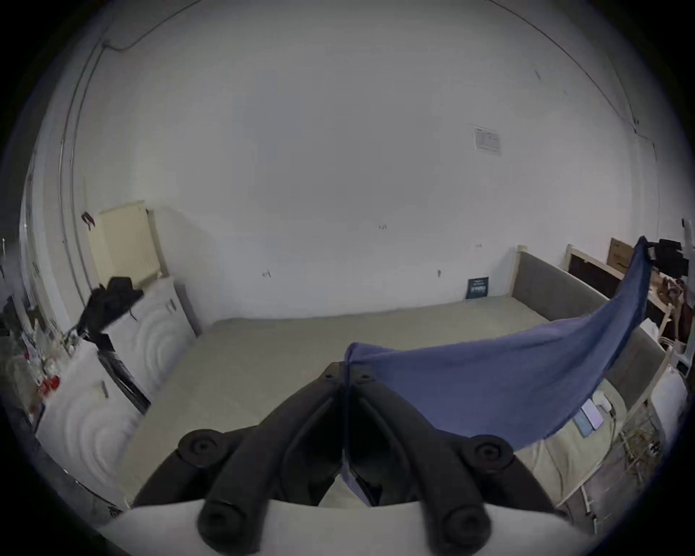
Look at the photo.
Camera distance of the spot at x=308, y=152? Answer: 84.1 centimeters
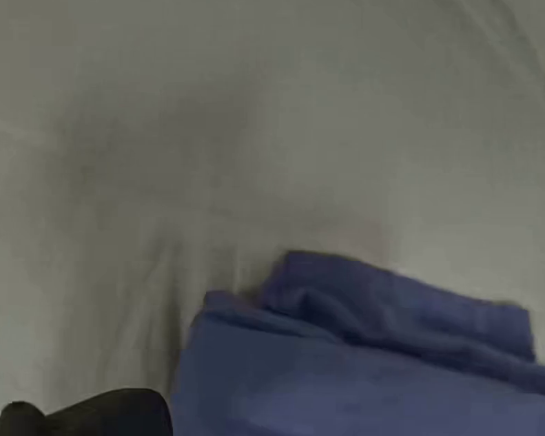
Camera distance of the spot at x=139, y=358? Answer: 16.2 centimeters
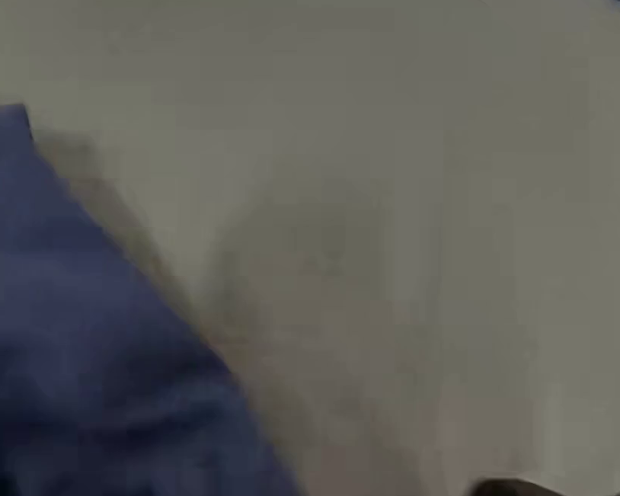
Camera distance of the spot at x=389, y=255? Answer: 12.5 centimeters
